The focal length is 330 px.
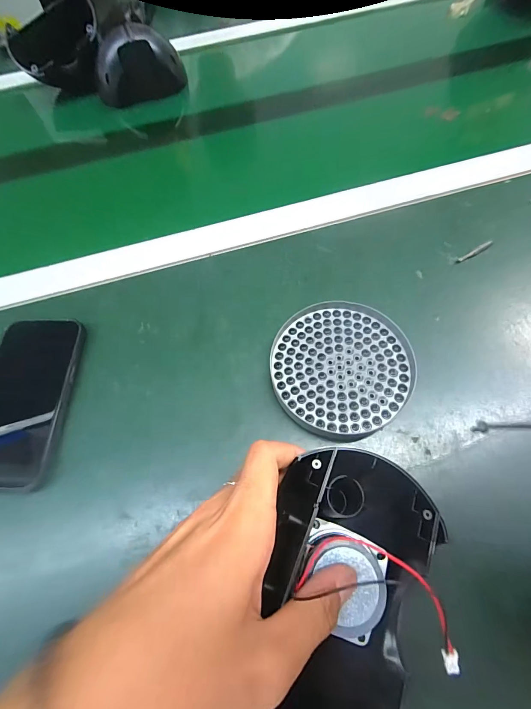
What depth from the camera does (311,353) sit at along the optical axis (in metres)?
0.279

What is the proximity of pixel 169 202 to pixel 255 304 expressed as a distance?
832mm

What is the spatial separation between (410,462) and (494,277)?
0.666 ft

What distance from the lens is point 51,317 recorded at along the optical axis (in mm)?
311

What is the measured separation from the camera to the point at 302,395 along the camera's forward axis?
0.264m

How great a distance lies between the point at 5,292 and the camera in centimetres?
36.5

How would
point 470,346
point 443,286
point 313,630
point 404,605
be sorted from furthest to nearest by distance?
point 443,286 → point 470,346 → point 404,605 → point 313,630

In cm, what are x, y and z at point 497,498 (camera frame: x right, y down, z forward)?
(15.7, 9.8, 22.4)

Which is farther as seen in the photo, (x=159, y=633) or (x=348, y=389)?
(x=348, y=389)

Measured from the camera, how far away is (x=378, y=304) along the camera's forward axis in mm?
310

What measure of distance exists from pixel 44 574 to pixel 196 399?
15.9 cm

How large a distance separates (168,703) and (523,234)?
1.482 ft

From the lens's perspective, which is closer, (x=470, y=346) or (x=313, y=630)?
(x=313, y=630)

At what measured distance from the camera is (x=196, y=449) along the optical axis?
10.49 inches

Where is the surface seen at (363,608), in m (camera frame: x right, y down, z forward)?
(0.051, 0.132, 0.171)

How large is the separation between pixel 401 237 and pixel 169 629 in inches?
14.17

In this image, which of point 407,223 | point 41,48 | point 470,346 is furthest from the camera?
point 41,48

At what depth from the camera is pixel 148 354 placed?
0.989 feet

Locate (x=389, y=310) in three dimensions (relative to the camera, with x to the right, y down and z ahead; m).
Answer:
(0.115, -0.040, 0.307)

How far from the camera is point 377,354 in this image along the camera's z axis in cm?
27.6

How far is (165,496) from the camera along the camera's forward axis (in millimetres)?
251

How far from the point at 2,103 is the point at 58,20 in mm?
203

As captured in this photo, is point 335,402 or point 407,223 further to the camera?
point 407,223
